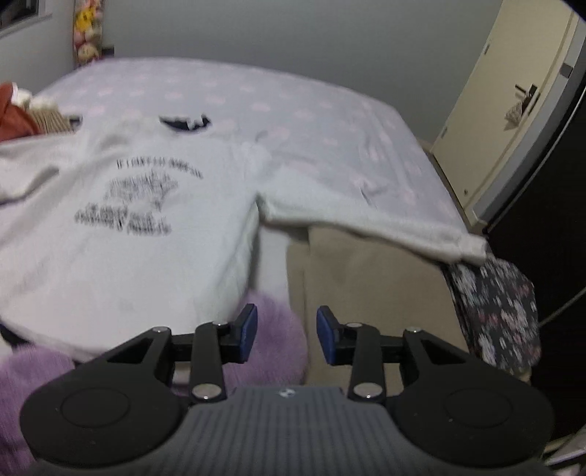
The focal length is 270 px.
### From where this photo was taken, how far away is the sweatshirt located at (128, 264) (cm)? A rough figure will do.
The sweatshirt located at (128, 264) sits 35 cm from the camera.

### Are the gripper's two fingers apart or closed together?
Apart, with a gap between them

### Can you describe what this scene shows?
A bed with a pale patterned sheet has several clothes and cloths lying on it, including a light grey top with dark lettering. A black two-fingered gripper reaches in from the bottom of the view. A pale door with a key in its lock is on the right.

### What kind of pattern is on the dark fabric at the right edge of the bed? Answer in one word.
Floral

